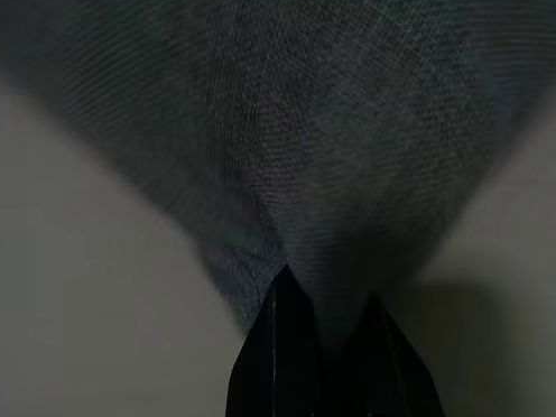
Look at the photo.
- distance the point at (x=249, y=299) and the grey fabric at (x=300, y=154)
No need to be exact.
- 0.04 m
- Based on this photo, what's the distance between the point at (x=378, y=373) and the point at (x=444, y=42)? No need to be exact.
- 0.05 m
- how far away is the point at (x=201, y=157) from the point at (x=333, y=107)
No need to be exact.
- 0.03 m
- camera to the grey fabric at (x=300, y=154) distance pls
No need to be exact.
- 0.07 m
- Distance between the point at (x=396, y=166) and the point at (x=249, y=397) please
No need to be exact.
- 0.04 m
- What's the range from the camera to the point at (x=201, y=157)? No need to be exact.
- 0.08 m
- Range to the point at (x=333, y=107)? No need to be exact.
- 0.07 m
